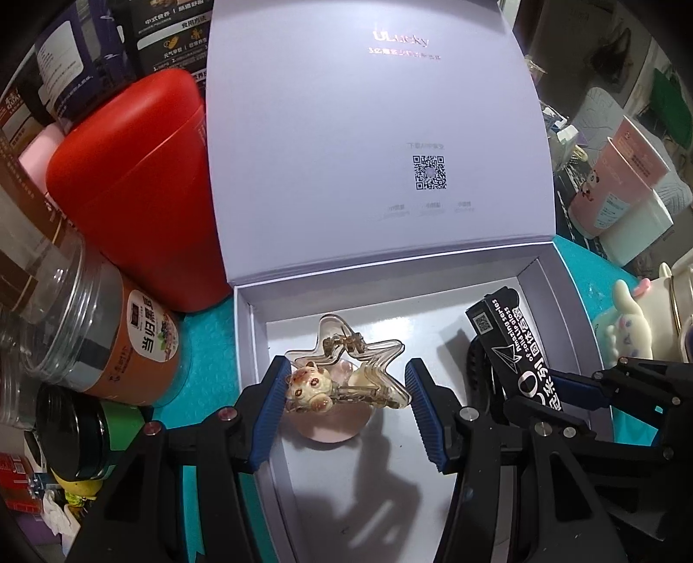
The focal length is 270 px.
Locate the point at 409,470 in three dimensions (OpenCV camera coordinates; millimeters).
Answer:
(41, 114, 140)

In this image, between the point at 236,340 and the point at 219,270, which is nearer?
the point at 236,340

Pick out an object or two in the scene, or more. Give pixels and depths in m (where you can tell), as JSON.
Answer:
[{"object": "pink round disc", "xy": [334, 429], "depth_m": 0.132}, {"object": "orange label", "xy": [134, 368], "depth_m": 0.110}, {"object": "clear star-shaped hair clip", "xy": [364, 360]}, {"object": "open white gift box", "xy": [251, 329], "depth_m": 0.142}, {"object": "red tin", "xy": [139, 186], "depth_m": 0.084}]

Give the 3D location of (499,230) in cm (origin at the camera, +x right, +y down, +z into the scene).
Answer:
(9.6, -3.9, 14.2)

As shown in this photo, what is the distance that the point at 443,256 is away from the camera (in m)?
0.144

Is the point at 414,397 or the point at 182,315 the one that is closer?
the point at 414,397

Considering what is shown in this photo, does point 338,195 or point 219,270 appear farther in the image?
point 219,270

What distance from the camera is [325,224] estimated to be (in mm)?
127

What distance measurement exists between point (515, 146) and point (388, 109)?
0.294 feet

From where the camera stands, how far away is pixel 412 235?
13.5 cm

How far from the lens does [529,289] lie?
0.187m

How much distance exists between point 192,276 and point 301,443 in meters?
0.124

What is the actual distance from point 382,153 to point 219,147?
8.2cm

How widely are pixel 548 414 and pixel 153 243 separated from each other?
22.1cm

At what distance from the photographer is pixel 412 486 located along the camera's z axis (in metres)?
0.135

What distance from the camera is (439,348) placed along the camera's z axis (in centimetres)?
17.5

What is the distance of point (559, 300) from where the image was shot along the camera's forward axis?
155 mm

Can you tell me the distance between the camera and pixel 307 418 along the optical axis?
0.444ft
